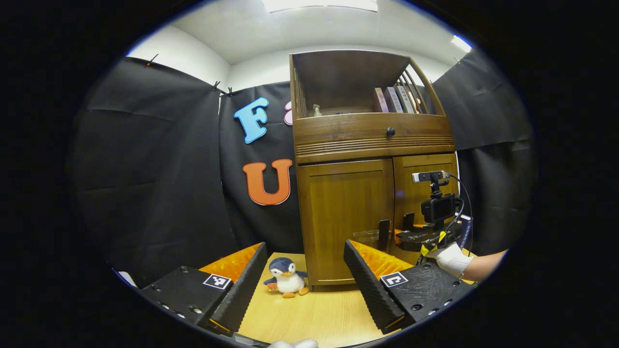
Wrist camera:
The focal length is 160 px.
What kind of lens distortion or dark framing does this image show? Fisheye view with black surround
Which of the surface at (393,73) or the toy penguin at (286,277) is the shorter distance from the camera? The toy penguin at (286,277).
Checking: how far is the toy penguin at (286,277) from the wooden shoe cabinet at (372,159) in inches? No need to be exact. 21 inches.
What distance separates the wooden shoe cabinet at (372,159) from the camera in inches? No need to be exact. 15 inches.
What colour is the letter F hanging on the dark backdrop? Light blue
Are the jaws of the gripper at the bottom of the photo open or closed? Open
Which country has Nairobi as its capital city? Kenya
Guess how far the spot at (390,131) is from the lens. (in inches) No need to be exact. 14 inches.
